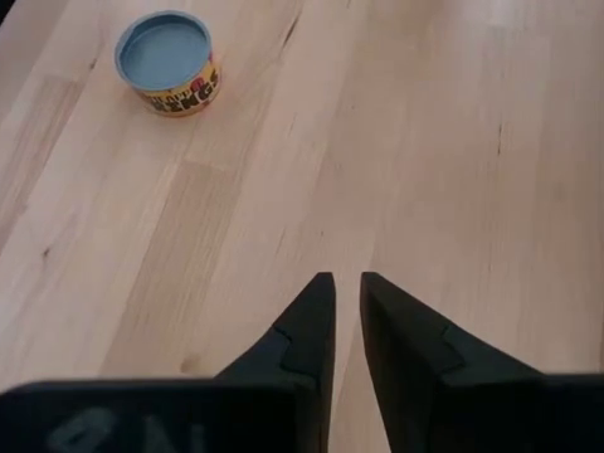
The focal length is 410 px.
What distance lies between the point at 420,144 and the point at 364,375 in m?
0.15

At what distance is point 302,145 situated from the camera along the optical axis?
0.28 meters

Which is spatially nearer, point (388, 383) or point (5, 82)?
point (388, 383)

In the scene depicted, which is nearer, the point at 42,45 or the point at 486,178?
the point at 486,178

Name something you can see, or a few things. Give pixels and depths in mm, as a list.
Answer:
- blue-topped can [169, 62]: 276 mm

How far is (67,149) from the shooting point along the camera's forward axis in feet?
0.95

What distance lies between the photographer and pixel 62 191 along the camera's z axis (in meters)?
0.28

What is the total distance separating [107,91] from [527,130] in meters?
0.30

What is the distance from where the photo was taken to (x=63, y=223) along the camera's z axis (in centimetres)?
27.2

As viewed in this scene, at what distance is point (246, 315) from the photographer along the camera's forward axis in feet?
0.81

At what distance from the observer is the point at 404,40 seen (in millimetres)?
301

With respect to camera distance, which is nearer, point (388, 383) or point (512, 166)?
point (388, 383)

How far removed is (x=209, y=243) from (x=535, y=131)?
232 mm

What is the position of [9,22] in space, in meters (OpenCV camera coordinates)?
(-0.234, -0.164, 0.328)

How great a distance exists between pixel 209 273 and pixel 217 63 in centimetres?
14.7

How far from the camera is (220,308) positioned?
0.817 ft

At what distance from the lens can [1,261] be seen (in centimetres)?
26.7

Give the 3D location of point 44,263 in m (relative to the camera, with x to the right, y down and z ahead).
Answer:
(-0.166, 0.024, 0.264)
